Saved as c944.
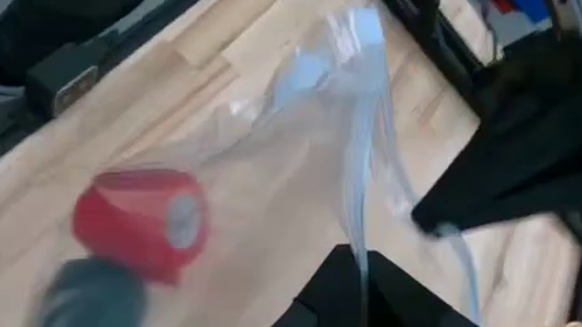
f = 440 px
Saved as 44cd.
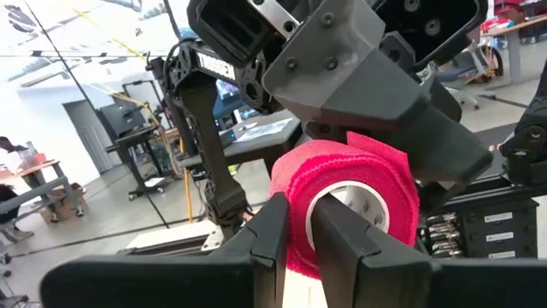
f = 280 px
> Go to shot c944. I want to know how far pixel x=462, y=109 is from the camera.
Along the camera's viewing axis, pixel x=462, y=109 is 26.5 in out.
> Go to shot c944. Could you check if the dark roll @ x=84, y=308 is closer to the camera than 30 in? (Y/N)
Y.
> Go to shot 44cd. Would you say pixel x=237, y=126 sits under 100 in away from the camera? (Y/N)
Y.
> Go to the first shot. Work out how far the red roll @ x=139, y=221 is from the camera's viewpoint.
From the lens, the red roll @ x=139, y=221 is about 15.5 in away.
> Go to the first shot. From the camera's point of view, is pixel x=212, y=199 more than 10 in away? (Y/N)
Y.
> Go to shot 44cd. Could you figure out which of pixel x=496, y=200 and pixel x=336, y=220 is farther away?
Of pixel x=496, y=200 and pixel x=336, y=220, the one with the larger depth is pixel x=496, y=200.
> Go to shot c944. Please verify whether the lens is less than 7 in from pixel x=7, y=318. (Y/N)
N.
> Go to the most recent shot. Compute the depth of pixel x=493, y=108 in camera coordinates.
Relative to the camera, pixel x=493, y=108 sits at a depth of 132.5 in.
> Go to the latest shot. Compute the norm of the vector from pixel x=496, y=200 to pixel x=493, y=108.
The direct distance between pixel x=496, y=200 and pixel x=493, y=108 works out to 145.5 in.
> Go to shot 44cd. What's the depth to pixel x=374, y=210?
From the lens, pixel x=374, y=210 is about 4.0 in away.
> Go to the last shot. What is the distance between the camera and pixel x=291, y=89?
The estimated depth of pixel x=291, y=89 from the camera is 5.1 in.
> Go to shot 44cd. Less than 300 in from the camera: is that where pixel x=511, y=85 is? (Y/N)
Y.
